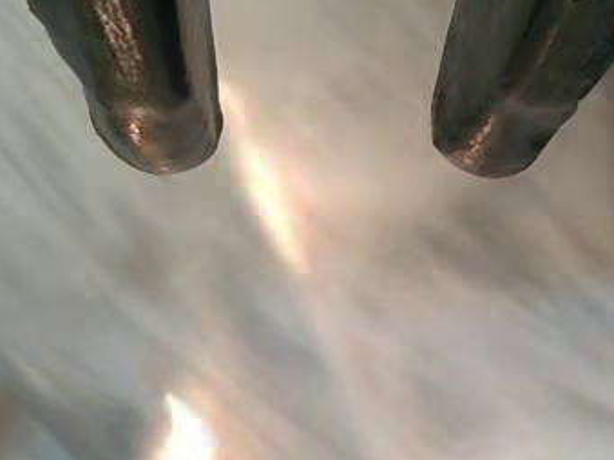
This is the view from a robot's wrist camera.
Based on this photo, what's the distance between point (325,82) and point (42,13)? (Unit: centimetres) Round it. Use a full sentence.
Measured point to point, point (325,82) and point (42,13) are 80 centimetres apart.
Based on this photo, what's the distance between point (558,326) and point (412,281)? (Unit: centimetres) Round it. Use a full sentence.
Measured point to point, point (558,326) and point (412,281) are 20 centimetres apart.
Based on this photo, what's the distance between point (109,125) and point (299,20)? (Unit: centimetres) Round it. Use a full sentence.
Measured point to point, point (109,125) and point (299,20) are 78 centimetres apart.
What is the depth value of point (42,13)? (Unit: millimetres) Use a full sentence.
Seen from the camera, point (42,13) lies at a depth of 64 millimetres.
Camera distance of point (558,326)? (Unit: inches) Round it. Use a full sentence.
The camera sees point (558,326) at a depth of 31 inches.
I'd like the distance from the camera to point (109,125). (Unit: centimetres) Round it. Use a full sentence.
The distance from the camera to point (109,125) is 8 centimetres.
